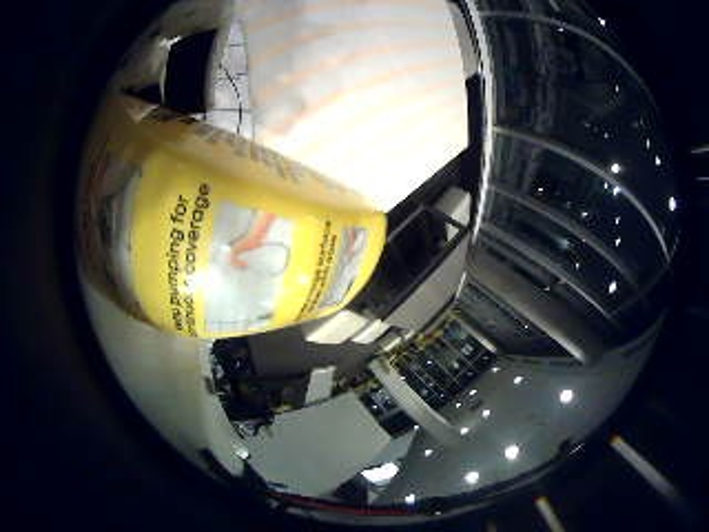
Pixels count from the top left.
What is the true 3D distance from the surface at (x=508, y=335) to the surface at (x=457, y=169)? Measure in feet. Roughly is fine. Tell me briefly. Approximately 13 feet.
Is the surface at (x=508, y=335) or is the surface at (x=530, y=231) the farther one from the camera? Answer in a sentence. I think the surface at (x=508, y=335).
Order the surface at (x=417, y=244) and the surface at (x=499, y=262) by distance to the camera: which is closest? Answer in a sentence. The closer one is the surface at (x=417, y=244).
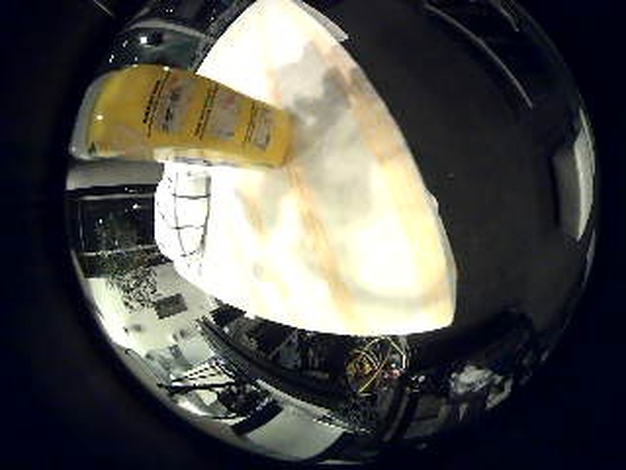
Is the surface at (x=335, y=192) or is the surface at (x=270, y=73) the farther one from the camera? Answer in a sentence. I think the surface at (x=270, y=73).
